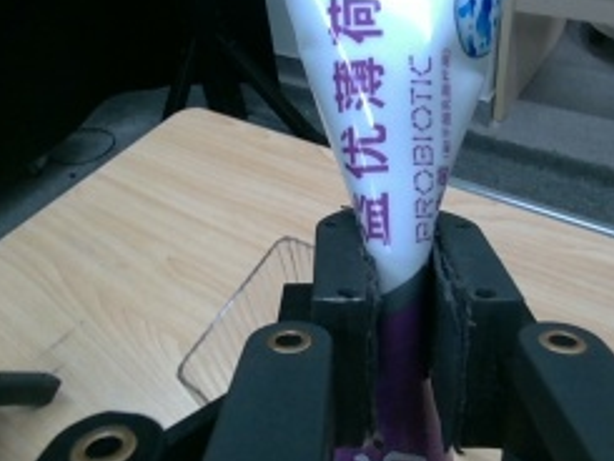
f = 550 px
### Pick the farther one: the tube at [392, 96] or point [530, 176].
point [530, 176]

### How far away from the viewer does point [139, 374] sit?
38 centimeters

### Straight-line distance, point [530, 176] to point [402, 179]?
138 centimeters

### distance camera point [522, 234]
42 centimeters

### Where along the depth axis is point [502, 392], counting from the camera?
8 centimeters

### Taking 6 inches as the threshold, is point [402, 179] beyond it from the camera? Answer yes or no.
no

